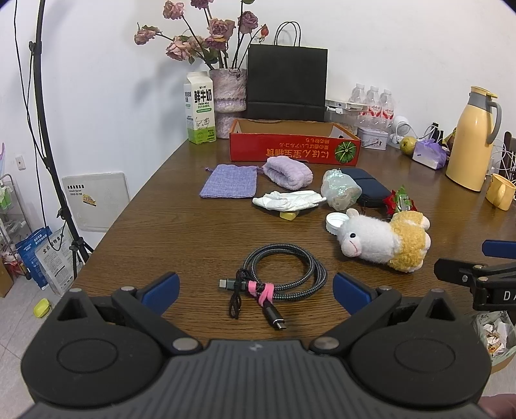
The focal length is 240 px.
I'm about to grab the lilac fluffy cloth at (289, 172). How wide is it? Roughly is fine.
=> 56 mm.
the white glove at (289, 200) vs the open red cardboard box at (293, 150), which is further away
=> The open red cardboard box.
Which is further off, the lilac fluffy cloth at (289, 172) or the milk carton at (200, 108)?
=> The milk carton.
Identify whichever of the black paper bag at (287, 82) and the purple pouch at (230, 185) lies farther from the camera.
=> The black paper bag.
